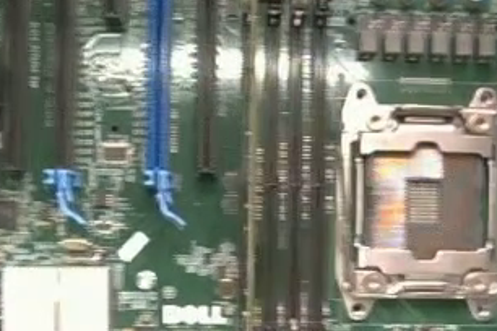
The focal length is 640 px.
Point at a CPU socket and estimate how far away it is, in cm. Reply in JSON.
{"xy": [421, 206], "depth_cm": 28.1}
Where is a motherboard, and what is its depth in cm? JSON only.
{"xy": [296, 202], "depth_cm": 27.9}
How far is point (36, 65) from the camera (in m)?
0.28
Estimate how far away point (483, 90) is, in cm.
28.2
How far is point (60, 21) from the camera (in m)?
0.27
